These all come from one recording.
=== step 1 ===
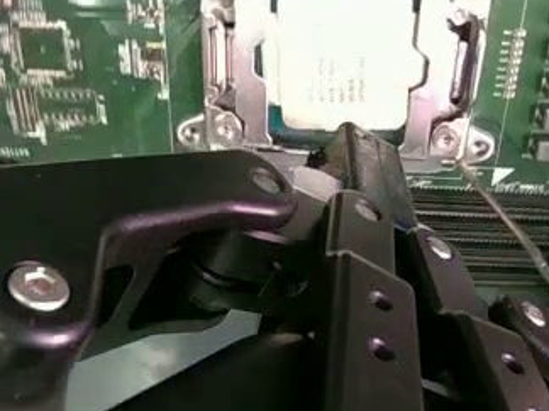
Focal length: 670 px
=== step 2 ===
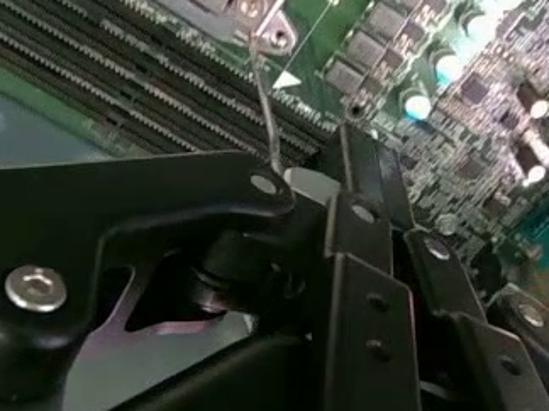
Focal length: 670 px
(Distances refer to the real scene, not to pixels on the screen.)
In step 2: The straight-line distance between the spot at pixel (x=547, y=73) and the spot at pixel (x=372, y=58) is 2.2 inches.
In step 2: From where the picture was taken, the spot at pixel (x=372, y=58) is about 7.6 inches away.
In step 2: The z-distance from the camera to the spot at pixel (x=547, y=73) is 7.9 inches.
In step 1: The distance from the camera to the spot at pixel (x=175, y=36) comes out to 8.1 inches.
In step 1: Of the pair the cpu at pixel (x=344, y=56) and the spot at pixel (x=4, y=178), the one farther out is the cpu at pixel (x=344, y=56).
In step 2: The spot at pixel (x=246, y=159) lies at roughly 4.7 inches from the camera.
